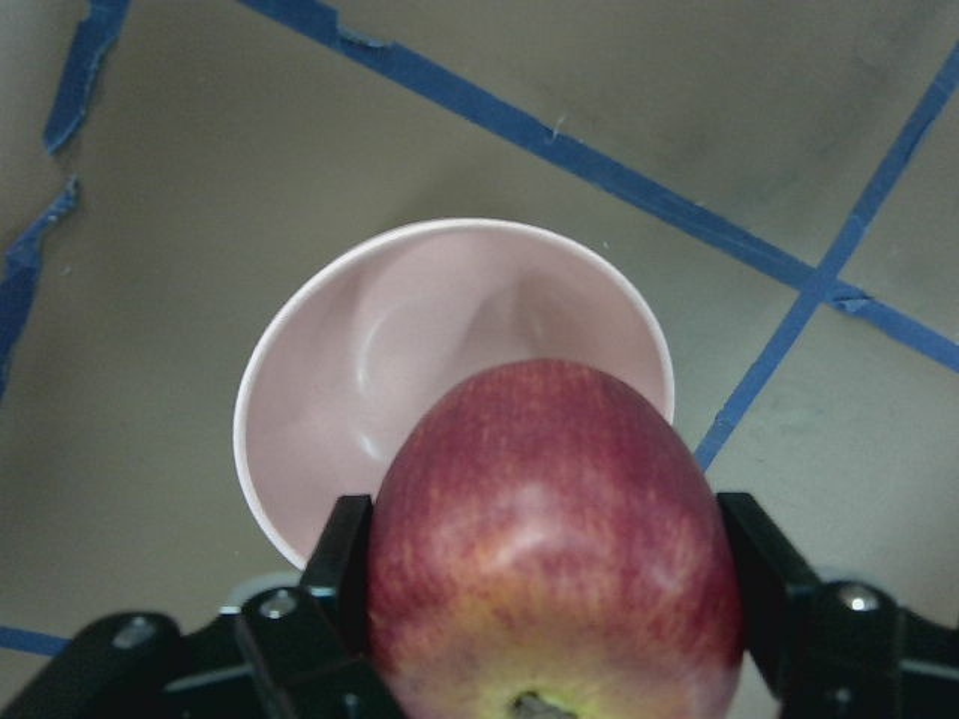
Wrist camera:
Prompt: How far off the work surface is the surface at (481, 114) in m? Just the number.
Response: 0.000

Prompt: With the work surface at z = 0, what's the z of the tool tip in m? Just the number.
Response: 0.092

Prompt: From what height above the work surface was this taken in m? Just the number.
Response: 0.218

